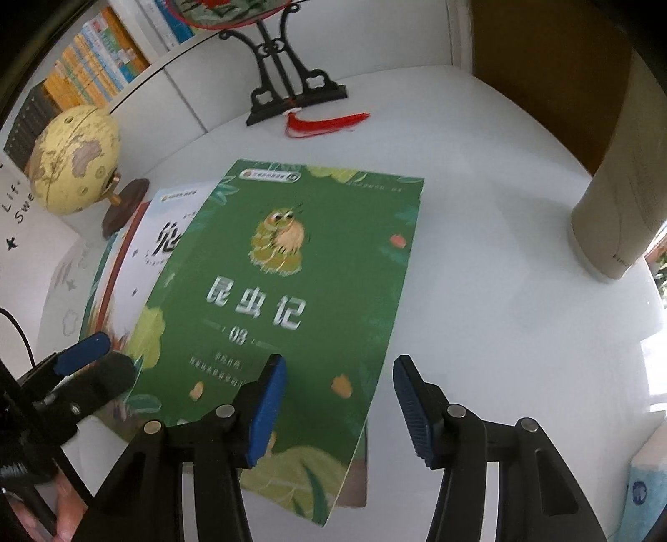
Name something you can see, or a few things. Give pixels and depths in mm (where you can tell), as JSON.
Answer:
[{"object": "green book", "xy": [291, 292], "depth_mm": 140}, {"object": "globe", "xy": [75, 158]}, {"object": "blue tissue pack", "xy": [645, 479]}, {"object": "red tassel", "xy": [325, 123], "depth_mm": 249}, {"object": "beige cylinder", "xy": [616, 208]}]

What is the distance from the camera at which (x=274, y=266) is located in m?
0.15

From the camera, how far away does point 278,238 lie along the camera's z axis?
15.7 cm

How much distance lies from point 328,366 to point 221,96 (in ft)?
1.51

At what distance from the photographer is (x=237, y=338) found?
5.28 inches

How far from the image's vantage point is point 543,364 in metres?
0.11

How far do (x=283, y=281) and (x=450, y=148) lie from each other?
19.6 centimetres

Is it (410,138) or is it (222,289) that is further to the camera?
(410,138)

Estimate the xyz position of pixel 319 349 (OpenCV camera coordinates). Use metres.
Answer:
(-0.009, 0.027, 0.125)

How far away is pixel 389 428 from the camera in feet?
0.41

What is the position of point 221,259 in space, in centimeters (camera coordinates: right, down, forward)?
(-7.7, -2.4, 15.8)

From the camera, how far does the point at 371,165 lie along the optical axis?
206 millimetres

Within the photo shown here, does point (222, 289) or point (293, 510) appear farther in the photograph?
point (222, 289)

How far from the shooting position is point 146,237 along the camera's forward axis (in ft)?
0.61

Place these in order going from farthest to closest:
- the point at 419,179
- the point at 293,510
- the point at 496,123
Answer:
1. the point at 496,123
2. the point at 419,179
3. the point at 293,510

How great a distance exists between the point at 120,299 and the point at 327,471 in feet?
0.69

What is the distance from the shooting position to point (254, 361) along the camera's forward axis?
127 millimetres

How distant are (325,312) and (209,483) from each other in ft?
0.32
